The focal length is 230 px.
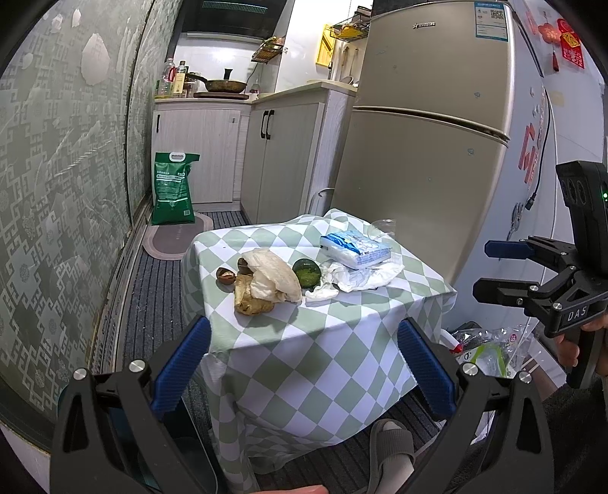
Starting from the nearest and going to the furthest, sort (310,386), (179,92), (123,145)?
(310,386)
(123,145)
(179,92)

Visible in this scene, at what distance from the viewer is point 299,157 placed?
2.176ft

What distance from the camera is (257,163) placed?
1064 millimetres

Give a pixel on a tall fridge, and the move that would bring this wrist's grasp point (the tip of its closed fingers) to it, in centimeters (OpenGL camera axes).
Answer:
(429, 125), offset (22.7, 25.7, -19.3)

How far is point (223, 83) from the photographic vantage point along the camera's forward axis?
3.924 ft

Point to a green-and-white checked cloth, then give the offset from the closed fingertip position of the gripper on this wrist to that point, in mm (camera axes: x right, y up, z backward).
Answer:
[304,342], offset (2, -36, -41)

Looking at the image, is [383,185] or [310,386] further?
[383,185]

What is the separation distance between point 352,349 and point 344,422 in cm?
9.3

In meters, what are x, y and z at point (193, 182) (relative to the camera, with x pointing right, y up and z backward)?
(-0.667, 0.426, -1.284)

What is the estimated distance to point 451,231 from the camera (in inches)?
12.85

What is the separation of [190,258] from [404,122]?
0.444m

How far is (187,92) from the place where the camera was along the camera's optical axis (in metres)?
1.072

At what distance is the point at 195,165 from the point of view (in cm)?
123.4

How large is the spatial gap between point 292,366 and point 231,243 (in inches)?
6.49

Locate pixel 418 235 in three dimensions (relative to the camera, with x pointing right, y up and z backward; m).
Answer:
(0.216, 0.030, -0.395)

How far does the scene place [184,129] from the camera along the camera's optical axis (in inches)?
42.86

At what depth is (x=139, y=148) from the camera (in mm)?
949

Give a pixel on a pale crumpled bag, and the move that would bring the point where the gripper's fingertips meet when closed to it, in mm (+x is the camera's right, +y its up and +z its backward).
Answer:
[272, 276], offset (-22, 16, -48)

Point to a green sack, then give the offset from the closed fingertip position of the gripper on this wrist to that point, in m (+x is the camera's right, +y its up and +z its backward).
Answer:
(172, 188), offset (-0.729, 0.391, -1.009)

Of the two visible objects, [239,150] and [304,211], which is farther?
[239,150]

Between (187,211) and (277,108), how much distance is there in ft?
2.559

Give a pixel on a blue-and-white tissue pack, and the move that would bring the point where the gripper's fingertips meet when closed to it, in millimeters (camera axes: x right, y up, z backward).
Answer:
(355,249), offset (54, 37, -95)
